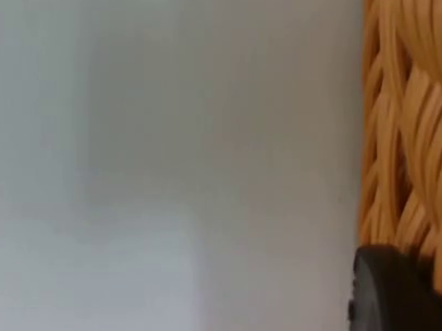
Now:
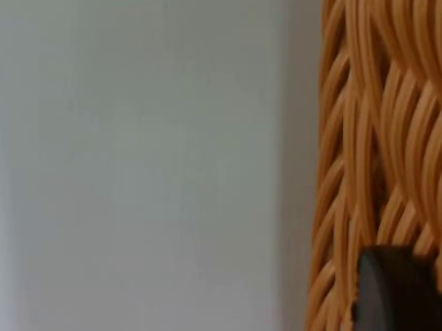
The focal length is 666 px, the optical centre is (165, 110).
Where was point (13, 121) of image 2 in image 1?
out of view
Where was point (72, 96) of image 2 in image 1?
out of view
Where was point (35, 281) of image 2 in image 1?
out of view
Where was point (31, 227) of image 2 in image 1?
out of view
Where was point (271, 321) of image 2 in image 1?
out of view
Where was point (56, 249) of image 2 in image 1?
out of view
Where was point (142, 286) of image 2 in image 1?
out of view
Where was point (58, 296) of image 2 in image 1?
out of view
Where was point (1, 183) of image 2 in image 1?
out of view
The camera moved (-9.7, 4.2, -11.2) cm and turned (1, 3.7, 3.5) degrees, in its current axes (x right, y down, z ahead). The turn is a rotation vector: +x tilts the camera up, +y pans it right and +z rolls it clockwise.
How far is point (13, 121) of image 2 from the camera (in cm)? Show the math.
Match in image 1: out of view, so can't triangulate
Depth by eye ~ 21.5 cm
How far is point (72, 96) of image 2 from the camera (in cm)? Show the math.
Match in image 1: out of view, so can't triangulate
Depth by eye ~ 22.0 cm
